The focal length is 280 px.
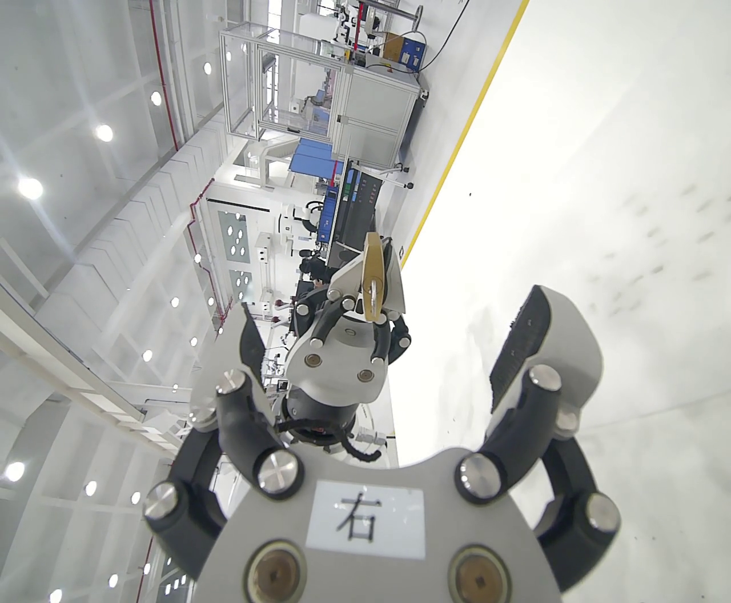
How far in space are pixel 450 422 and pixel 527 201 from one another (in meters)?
0.285

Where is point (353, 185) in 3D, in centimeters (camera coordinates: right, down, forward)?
(-12.2, -109.1, 287.9)

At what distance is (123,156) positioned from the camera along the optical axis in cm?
345.4

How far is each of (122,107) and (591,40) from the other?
4929 mm

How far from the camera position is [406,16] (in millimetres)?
3162

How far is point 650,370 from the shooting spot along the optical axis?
0.509 feet

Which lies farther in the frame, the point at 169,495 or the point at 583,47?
the point at 583,47

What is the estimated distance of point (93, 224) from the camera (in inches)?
125.61

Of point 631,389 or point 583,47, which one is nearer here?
point 631,389

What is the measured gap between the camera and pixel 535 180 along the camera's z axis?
25.9 centimetres

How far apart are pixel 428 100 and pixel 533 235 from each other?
9.677 ft

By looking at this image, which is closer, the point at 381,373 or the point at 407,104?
the point at 381,373

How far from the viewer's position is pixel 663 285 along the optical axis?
6.00 inches

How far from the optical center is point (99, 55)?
2687 mm

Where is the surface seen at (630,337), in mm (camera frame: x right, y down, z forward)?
(171, 31, 168)

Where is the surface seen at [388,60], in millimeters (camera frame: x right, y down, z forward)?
(257, -2506, 2901)

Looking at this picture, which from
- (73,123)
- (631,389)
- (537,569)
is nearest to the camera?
(537,569)

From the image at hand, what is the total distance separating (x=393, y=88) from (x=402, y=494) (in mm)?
3294

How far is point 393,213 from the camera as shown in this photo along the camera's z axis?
3.226 meters

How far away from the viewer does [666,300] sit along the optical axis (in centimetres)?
15.1

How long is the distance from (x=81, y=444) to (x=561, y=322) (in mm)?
4965

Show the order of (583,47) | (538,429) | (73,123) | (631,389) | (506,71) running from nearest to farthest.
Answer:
(538,429) < (631,389) < (583,47) < (506,71) < (73,123)
